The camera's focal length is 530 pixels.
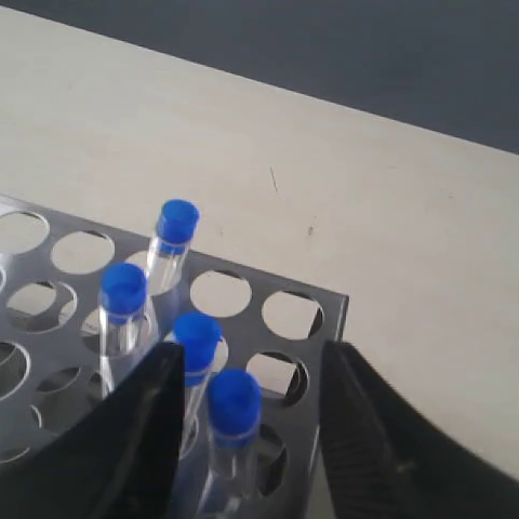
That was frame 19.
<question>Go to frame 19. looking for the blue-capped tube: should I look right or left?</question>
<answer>Left.</answer>
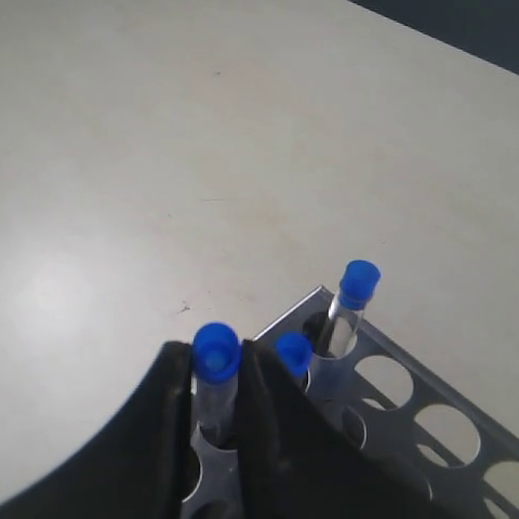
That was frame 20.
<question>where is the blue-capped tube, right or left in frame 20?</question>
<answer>Right.</answer>
